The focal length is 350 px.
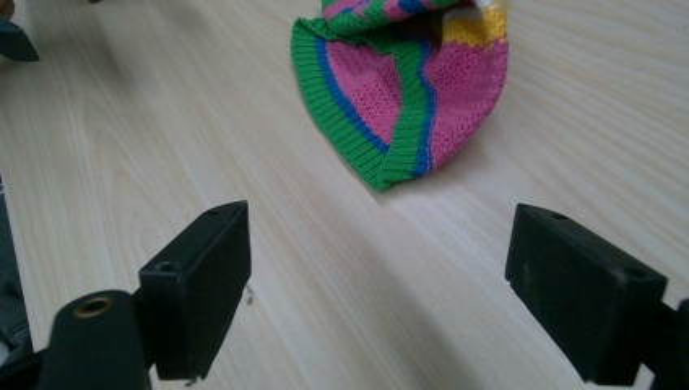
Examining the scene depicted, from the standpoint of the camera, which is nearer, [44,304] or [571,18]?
[44,304]

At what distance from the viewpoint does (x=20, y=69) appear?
0.295 meters

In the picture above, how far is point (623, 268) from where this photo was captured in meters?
0.063

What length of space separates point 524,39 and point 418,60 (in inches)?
2.88

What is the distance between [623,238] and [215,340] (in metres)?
0.171

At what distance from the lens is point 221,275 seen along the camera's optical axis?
0.078m

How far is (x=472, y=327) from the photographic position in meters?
0.149

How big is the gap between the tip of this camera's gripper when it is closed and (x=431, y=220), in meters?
0.071

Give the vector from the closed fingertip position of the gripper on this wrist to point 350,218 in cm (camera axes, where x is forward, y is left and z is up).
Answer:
(6.9, 0.6, -0.6)

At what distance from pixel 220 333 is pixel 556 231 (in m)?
0.078

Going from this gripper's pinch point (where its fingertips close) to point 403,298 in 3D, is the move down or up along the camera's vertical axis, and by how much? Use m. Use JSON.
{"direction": "down", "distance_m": 0.040}

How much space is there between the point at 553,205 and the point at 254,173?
0.157 m

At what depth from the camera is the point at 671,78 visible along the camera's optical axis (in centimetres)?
18.8

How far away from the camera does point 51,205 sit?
220 millimetres

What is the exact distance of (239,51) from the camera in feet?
0.849

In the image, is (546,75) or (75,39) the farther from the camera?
(75,39)

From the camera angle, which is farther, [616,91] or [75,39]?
[75,39]

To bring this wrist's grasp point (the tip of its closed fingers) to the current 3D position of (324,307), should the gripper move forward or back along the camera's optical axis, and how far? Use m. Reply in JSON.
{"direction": "forward", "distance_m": 0.051}

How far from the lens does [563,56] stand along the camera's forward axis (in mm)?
207

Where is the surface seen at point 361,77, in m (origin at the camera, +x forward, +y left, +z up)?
(0.216, -0.011, 0.072)

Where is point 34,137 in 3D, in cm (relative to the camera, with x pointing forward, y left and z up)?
(25.2, 22.2, 4.1)

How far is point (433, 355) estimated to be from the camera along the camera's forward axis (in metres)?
0.147

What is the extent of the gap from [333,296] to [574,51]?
0.198 meters

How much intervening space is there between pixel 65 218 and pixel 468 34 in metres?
0.253

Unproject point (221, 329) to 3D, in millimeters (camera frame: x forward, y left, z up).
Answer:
(78, 27, -30)

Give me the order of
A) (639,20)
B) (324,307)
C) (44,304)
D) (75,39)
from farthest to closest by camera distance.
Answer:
(75,39) → (639,20) → (44,304) → (324,307)

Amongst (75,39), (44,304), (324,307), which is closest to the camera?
(324,307)
